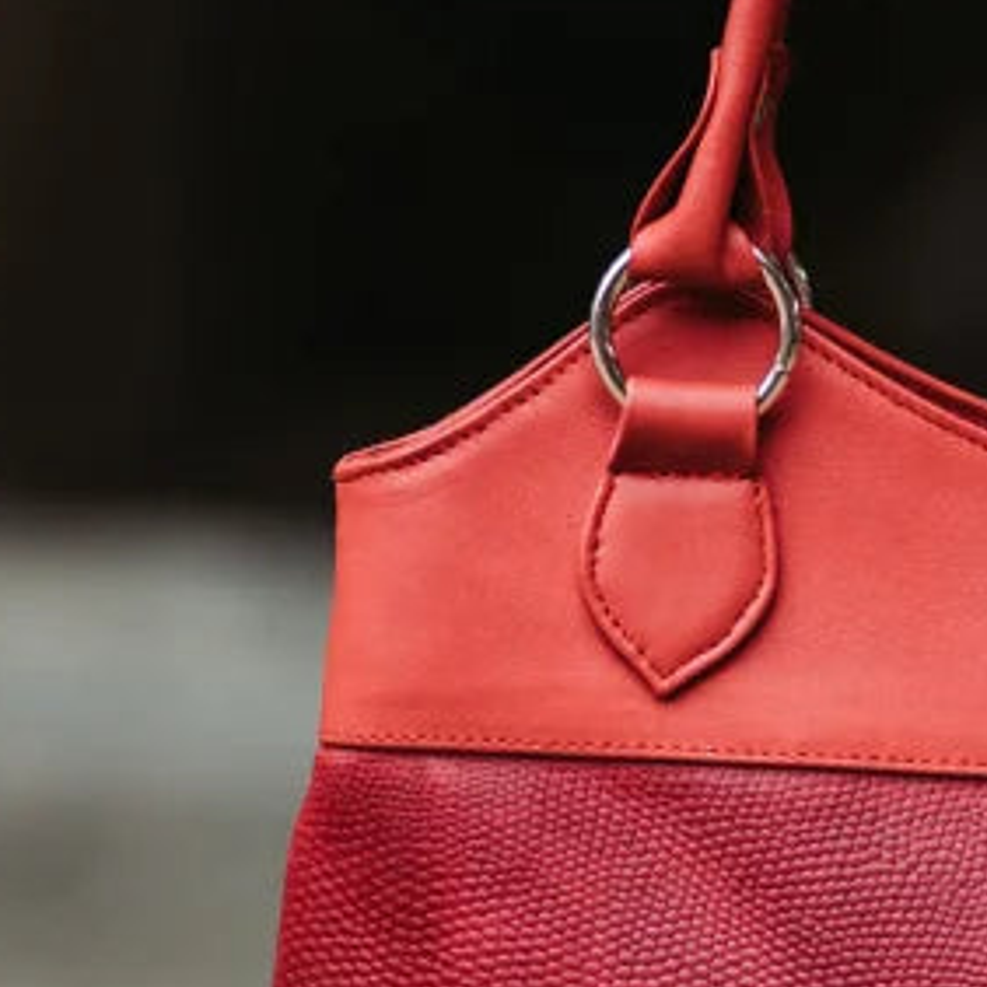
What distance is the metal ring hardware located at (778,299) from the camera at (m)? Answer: around 1.074 metres
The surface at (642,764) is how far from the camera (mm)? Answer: around 1077 millimetres
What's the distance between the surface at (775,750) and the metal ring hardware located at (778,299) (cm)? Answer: around 8.6 centimetres
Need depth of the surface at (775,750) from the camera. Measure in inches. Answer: around 42.3 inches
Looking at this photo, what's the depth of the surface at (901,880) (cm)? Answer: around 107.1 centimetres
